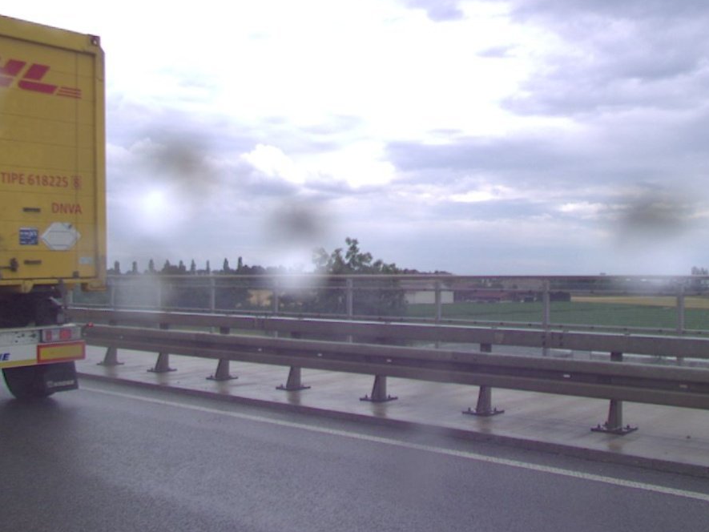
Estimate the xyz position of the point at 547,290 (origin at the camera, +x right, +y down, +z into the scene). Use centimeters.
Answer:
(263, 32, 1086)

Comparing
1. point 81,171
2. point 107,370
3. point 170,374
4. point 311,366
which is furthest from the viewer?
point 311,366

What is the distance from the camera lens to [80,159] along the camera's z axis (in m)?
6.49

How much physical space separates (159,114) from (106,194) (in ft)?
2.95

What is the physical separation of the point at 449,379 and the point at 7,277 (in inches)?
157

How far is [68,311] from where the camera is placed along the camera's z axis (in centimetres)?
683

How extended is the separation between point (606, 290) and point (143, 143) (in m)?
6.22

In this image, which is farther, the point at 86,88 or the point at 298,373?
the point at 298,373

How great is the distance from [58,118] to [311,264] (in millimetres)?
45528

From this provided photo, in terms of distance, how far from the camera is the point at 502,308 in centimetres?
1721

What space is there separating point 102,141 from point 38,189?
714mm

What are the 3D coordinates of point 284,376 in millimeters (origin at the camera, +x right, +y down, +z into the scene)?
(-928, 1431, 10593)

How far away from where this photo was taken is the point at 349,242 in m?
52.2

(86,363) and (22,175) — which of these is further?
(86,363)

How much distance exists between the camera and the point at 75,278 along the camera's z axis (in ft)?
21.1

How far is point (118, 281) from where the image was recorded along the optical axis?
6731 millimetres

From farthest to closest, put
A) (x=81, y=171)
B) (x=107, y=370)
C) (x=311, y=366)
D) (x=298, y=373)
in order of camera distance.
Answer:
(x=298, y=373)
(x=311, y=366)
(x=107, y=370)
(x=81, y=171)

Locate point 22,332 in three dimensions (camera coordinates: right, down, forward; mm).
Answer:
(-2635, 514, 6369)

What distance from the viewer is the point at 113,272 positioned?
6745 millimetres

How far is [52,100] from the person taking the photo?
6.25 m

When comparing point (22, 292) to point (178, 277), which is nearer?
point (22, 292)

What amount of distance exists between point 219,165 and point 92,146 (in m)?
1.25

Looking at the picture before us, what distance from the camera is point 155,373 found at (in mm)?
7344
